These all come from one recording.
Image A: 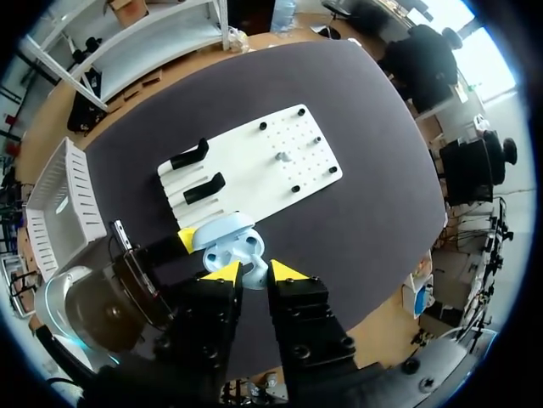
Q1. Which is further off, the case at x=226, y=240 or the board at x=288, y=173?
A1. board

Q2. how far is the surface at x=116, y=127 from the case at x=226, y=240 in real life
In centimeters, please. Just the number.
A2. 37.4

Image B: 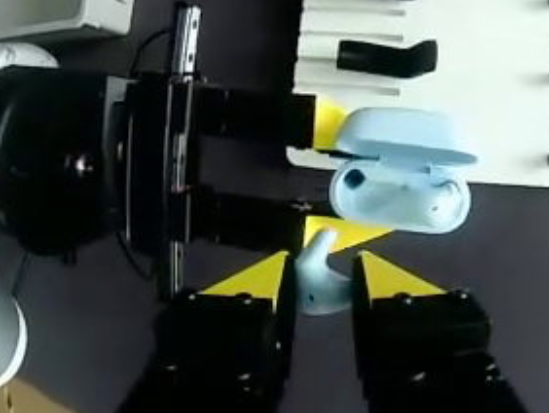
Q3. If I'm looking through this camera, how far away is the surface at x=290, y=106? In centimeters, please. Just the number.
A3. 15.1

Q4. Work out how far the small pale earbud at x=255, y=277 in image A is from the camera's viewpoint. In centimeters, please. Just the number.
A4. 10.3

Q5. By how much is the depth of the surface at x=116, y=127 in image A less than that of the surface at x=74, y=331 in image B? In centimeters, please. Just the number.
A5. 13.8

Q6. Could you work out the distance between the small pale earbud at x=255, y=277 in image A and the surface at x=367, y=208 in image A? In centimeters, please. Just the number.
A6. 30.2

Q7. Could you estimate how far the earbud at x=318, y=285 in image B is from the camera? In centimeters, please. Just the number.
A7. 11.0

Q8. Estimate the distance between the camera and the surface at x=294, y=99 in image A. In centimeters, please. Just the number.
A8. 31.3

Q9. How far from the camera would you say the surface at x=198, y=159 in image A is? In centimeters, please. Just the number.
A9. 26.7

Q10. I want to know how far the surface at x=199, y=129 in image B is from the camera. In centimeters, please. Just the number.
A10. 16.7

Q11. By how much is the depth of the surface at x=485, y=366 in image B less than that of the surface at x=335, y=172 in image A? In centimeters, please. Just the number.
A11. 22.6

